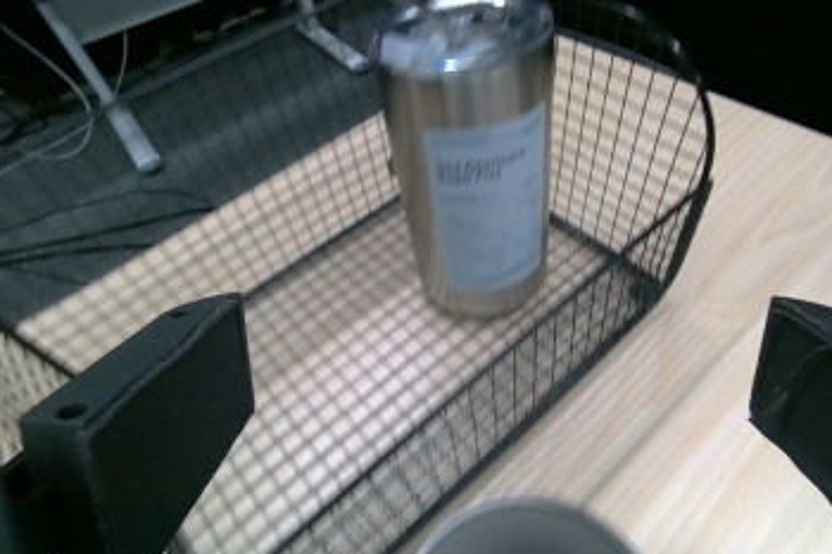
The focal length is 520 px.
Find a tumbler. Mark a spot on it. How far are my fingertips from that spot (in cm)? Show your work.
Where the fingertips would meet: at (498, 319), depth ≈ 11.4 cm
Tumbler: at (474, 153), depth ≈ 23.6 cm
Forward = object depth − fingertip depth = 23.6 − 11.4 = 12.2 cm
Right of the fingertips ≈ 0.0 cm
Down from the fingertips ≈ -6.8 cm
Straight-line distance = √(forward² + right² + down²) = √(12.2² + 0.0² + (-6.8)²) = 14.0 cm
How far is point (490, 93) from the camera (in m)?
0.219
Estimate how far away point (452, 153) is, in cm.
23.7
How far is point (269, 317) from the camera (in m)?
0.360
